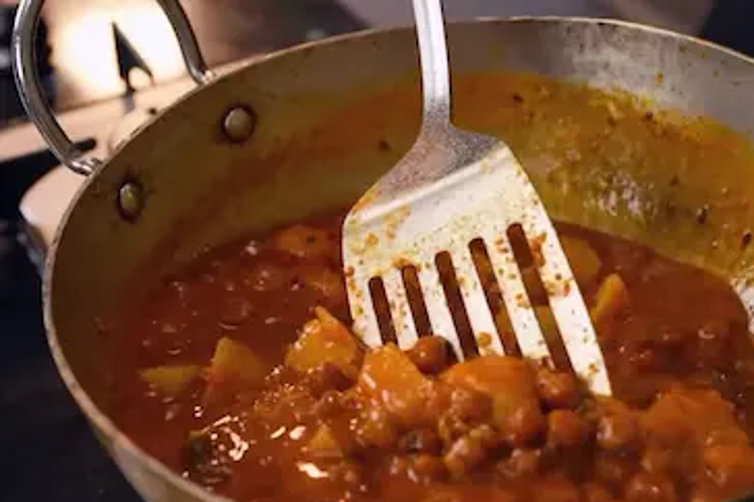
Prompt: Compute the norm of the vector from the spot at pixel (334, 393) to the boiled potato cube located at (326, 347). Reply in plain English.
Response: Measured point to point, the spot at pixel (334, 393) and the boiled potato cube located at (326, 347) are 1.1 inches apart.

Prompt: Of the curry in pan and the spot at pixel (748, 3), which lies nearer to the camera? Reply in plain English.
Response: Depth-wise, of the curry in pan and the spot at pixel (748, 3), the nearer is the curry in pan.

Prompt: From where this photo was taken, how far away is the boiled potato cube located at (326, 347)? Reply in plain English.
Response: The depth of the boiled potato cube located at (326, 347) is 25.4 inches.

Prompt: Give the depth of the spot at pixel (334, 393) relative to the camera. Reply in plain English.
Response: From where the picture was taken, the spot at pixel (334, 393) is about 24.5 inches away.

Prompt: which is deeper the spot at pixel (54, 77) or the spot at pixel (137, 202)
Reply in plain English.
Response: Of the two, the spot at pixel (54, 77) and the spot at pixel (137, 202), the farther is the spot at pixel (54, 77).

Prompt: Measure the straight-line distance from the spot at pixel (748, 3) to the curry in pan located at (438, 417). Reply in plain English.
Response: The spot at pixel (748, 3) and the curry in pan located at (438, 417) are 9.3 inches apart.

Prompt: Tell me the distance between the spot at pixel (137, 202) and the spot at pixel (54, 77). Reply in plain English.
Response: The distance of the spot at pixel (137, 202) from the spot at pixel (54, 77) is about 8.0 inches.

